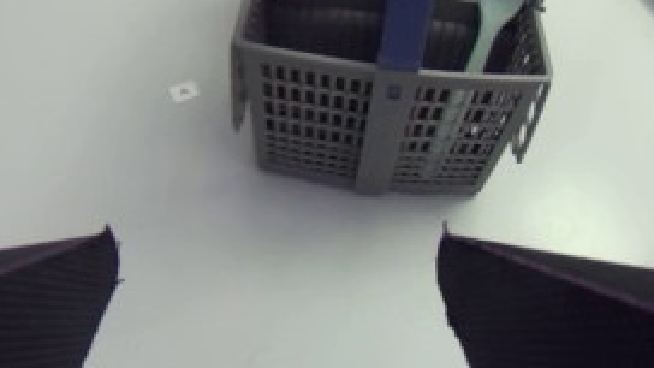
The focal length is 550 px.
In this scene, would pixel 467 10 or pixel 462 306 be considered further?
pixel 467 10

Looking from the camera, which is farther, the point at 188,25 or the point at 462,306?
the point at 188,25

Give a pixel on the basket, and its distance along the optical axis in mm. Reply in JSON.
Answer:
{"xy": [397, 75], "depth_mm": 237}

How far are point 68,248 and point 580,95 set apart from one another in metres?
0.39

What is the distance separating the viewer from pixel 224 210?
0.33 meters

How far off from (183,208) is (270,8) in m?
0.13

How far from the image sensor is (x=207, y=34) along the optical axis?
15.65 inches

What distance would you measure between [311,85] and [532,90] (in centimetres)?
10.8

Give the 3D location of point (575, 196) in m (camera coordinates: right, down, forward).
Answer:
(0.169, 0.012, 0.343)

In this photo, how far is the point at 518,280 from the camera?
0.08 meters

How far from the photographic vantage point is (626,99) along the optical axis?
1.267 feet

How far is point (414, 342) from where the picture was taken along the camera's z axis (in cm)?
29.4

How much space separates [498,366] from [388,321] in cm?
21.7

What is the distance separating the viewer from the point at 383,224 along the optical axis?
328mm

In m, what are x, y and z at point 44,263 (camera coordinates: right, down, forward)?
(-0.042, 0.013, 0.075)

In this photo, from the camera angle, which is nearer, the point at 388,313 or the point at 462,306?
the point at 462,306

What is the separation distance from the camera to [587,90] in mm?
388

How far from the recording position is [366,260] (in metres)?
0.32
